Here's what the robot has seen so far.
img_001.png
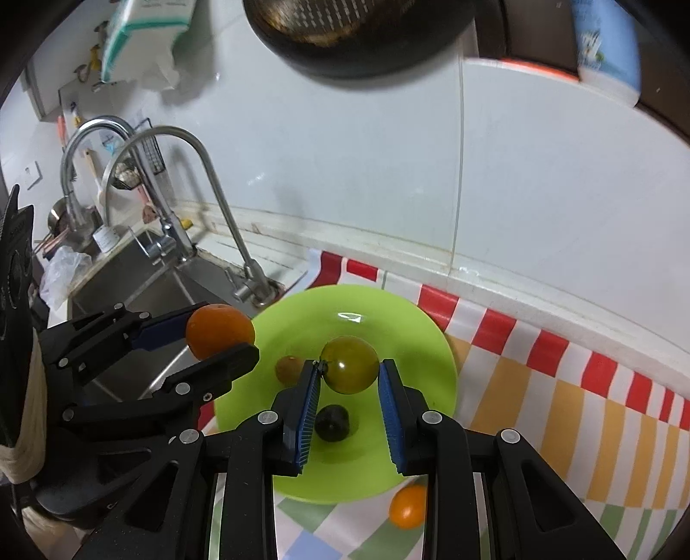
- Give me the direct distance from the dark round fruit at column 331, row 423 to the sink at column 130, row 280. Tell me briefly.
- ~0.796 meters
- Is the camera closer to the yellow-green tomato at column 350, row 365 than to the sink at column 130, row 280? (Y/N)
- Y
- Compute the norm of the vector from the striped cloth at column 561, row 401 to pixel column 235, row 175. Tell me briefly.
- It's about 0.514 meters.
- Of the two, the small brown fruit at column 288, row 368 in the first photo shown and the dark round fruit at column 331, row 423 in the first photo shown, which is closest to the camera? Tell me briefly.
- the dark round fruit
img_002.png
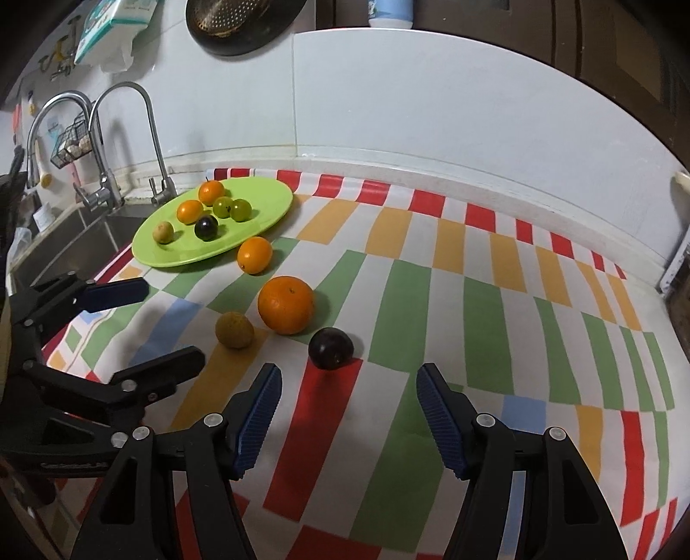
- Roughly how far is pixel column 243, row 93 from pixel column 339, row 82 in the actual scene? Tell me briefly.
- About 0.160 meters.
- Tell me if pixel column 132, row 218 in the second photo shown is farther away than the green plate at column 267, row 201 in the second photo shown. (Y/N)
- Y
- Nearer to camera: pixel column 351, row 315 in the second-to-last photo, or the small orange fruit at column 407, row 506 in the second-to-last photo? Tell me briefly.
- I'd say the small orange fruit at column 407, row 506 in the second-to-last photo.
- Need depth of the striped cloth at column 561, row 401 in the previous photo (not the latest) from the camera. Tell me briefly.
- It's about 0.176 meters away.
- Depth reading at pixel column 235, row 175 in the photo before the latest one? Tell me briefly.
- That's 0.363 meters.
